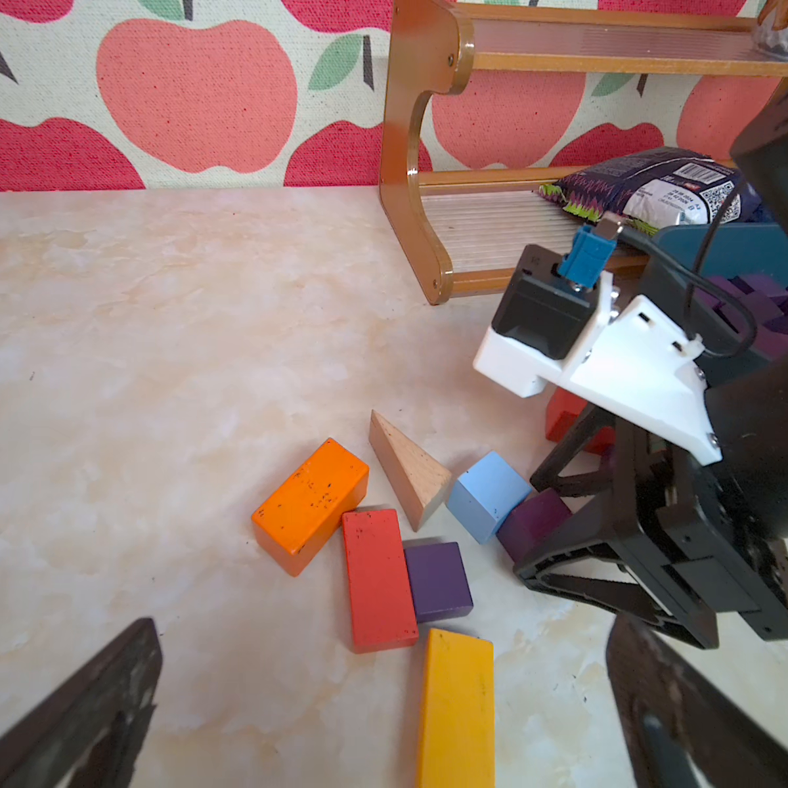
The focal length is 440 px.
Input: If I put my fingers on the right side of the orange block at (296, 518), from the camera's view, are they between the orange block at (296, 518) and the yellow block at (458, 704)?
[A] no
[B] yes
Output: [B]
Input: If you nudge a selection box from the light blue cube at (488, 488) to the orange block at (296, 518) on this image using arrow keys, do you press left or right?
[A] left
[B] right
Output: [A]
